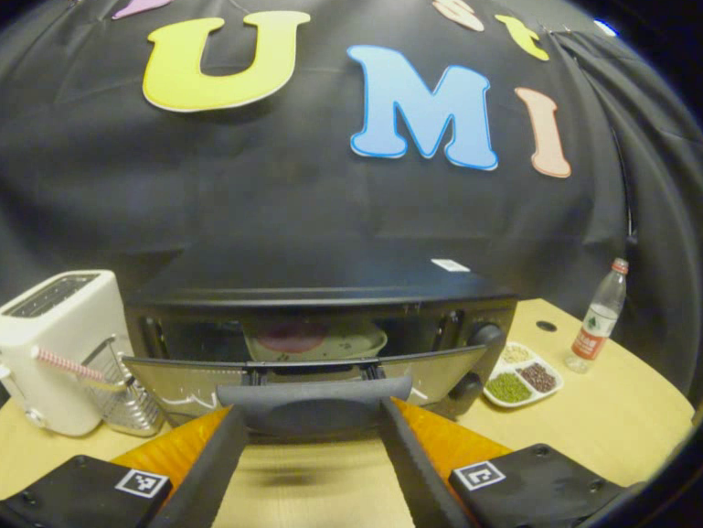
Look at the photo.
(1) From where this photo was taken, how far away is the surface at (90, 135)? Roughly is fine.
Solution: around 35 centimetres
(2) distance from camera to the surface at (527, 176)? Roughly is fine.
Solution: around 66 centimetres
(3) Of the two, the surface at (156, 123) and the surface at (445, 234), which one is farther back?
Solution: the surface at (445, 234)
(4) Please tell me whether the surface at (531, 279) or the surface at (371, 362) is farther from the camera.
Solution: the surface at (531, 279)
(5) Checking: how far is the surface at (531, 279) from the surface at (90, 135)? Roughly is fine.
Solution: around 116 centimetres
